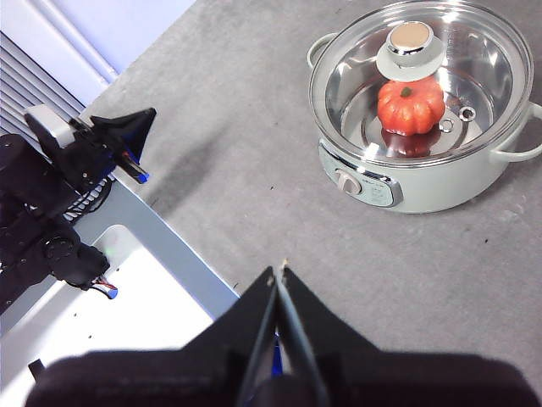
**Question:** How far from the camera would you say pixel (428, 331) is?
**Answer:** The camera is separated from pixel (428, 331) by 442 millimetres.

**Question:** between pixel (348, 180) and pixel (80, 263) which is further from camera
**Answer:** Seen from the camera, of pixel (348, 180) and pixel (80, 263) the further one is pixel (80, 263).

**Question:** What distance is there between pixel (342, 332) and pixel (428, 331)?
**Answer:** Pixel (342, 332) and pixel (428, 331) sit about 407 millimetres from each other.

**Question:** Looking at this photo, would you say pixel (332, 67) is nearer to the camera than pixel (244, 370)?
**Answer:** No.

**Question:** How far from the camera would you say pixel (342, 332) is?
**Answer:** From the viewpoint of this photo, pixel (342, 332) is 87 millimetres away.

